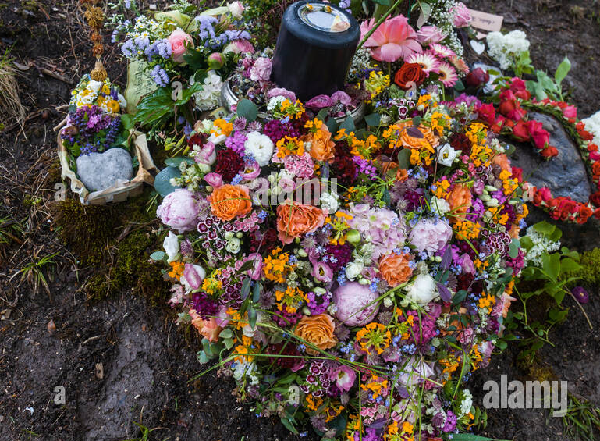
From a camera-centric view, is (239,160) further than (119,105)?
No

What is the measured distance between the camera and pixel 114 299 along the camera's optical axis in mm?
2504

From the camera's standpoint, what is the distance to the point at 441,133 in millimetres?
2305

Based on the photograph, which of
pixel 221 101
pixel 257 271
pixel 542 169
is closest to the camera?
pixel 257 271

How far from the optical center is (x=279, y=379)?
218 centimetres

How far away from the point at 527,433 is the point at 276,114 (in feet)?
5.52

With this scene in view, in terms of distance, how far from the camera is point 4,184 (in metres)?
2.67

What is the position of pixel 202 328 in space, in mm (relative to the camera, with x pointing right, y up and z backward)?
(-353, -393, -2130)

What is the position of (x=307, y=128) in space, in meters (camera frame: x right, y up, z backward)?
(0.03, 0.34, -2.21)

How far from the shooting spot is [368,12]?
2629 mm

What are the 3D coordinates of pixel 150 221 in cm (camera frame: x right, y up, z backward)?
(-66, 0, -259)

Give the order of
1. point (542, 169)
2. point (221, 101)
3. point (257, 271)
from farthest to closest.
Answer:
1. point (542, 169)
2. point (221, 101)
3. point (257, 271)

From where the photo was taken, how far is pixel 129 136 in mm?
2548

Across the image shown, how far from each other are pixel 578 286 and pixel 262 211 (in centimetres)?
171

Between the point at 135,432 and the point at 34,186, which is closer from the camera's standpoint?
the point at 135,432

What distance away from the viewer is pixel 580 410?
2555mm

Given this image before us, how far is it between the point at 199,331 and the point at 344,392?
0.63 metres

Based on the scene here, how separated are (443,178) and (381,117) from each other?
0.36m

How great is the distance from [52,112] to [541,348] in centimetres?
260

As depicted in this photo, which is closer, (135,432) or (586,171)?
(135,432)

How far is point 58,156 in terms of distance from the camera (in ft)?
9.06

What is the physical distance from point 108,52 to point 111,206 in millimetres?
991

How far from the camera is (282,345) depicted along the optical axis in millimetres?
2122
